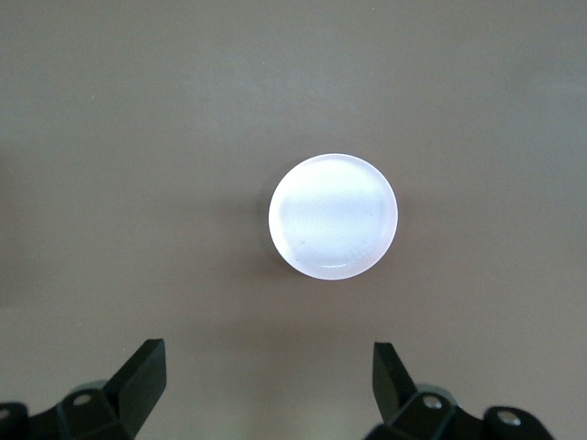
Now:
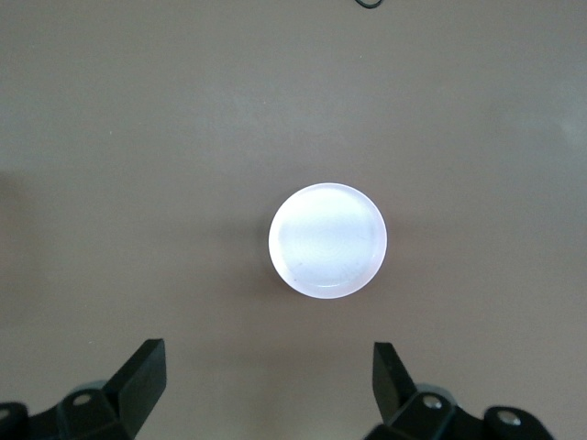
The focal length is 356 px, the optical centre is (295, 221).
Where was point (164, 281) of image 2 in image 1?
[156, 261]
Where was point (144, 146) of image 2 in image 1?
[130, 112]
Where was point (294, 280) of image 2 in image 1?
[297, 260]
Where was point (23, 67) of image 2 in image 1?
out of view
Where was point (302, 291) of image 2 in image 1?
[305, 272]
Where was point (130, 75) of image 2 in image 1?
[112, 30]
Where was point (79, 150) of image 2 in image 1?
[58, 117]
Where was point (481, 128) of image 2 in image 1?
[506, 93]
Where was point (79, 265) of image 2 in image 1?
[64, 243]
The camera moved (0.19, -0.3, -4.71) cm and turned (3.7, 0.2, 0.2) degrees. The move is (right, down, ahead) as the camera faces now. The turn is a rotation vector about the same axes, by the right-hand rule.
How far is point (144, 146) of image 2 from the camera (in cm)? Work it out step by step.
In image 1: (130, 112)
Lens distortion: small
Corrected for the turn = (130, 112) rotated by (-3.7, -0.2, -0.2) degrees = (131, 137)
Shift in x = 131 − 144 = -13 px
Pixels from centre = 131 − 295 = -164 px
Depth = (focal length × move right − pixels from centre × move ahead) ÷ shift = (356 × 0.19 − (-164) × (-4.71)) ÷ (-13) = (67.64 − 772.44) ÷ (-13) = -704.8 ÷ (-13) = 54.2 cm
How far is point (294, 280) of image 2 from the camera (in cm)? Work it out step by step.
In image 1: (297, 260)
Lens distortion: small
Corrected for the turn = (297, 260) rotated by (-3.7, -0.2, -0.2) degrees = (296, 283)
Shift in y = 283 − 280 = 3 px, too small to triangulate
Depth ≈ 57.3 cm
